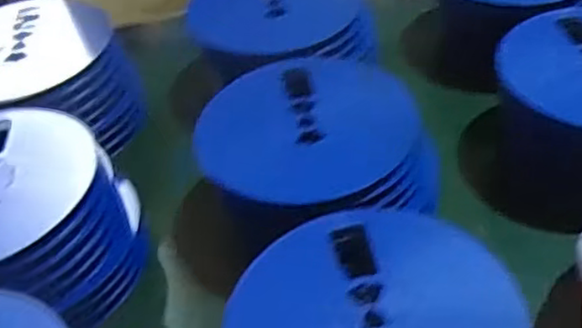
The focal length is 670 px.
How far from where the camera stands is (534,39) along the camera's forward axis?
0.578m

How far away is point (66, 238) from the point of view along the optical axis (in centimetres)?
49.9

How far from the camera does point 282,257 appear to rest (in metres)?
0.439

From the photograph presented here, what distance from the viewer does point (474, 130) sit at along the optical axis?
0.648 meters

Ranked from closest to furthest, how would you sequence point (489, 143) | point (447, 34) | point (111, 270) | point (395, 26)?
point (111, 270) → point (489, 143) → point (447, 34) → point (395, 26)

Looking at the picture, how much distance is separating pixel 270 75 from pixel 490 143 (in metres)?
0.219

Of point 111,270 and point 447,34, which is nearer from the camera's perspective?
point 111,270

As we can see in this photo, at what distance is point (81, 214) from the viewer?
0.510 metres

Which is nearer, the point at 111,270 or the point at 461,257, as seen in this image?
the point at 461,257

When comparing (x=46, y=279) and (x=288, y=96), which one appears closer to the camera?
(x=46, y=279)

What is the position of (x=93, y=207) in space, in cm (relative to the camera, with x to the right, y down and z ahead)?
(-14.9, 3.2, 51.9)

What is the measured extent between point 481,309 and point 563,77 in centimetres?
24.2

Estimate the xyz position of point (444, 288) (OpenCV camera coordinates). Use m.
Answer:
(0.095, 0.076, 0.413)

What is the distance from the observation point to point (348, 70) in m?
0.589

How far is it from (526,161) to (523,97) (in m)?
0.052

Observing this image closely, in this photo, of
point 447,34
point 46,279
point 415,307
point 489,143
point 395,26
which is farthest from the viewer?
point 395,26

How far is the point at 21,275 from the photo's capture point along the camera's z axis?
0.472 metres

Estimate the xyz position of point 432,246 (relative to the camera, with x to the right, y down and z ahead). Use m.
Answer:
(0.092, 0.054, 0.436)

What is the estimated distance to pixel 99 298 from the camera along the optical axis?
20.98 inches

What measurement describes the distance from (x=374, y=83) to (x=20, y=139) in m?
0.300

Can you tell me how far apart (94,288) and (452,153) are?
0.334 metres

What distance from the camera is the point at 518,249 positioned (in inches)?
21.47

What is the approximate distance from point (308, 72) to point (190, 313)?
22.2cm
